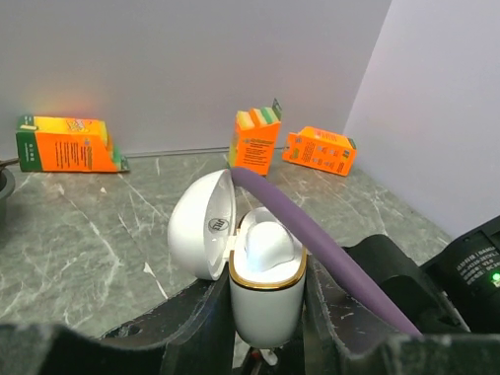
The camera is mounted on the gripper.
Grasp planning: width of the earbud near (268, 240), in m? 0.014 m.
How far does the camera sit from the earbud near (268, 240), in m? 0.108 m.
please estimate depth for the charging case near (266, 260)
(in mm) 106 mm.
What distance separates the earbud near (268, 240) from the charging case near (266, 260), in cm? 0.6 cm.
